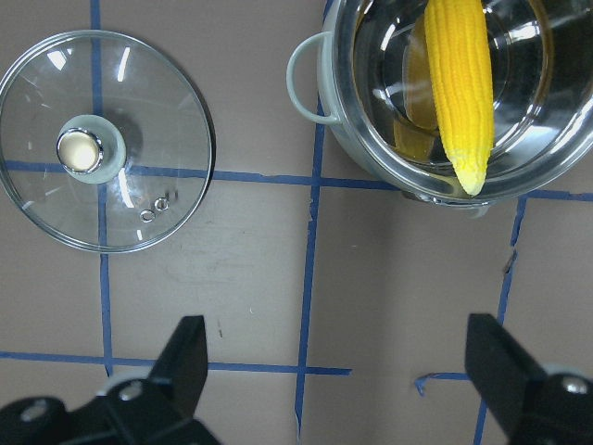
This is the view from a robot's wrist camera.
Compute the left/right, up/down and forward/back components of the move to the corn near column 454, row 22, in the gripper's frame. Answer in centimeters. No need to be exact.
Move the gripper 11 cm to the right, 16 cm up and 24 cm forward.
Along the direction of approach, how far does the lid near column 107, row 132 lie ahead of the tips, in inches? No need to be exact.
11 in from the fingertips.
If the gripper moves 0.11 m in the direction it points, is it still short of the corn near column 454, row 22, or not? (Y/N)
Y.
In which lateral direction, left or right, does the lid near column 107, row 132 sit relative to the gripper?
From what I can see, left.
